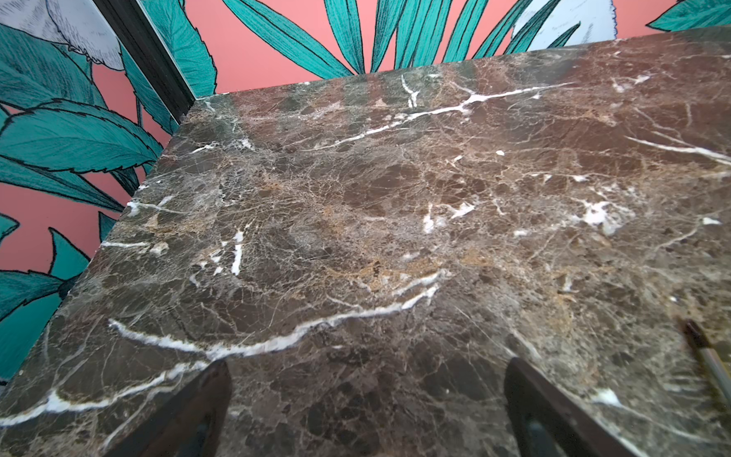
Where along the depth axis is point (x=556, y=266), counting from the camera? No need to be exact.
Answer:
Roughly 18 cm from the viewpoint.
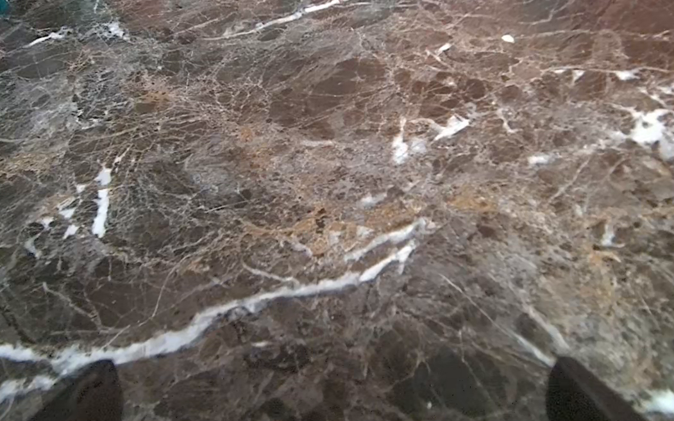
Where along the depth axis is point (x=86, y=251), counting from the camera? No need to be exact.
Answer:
Roughly 20 cm from the viewpoint.
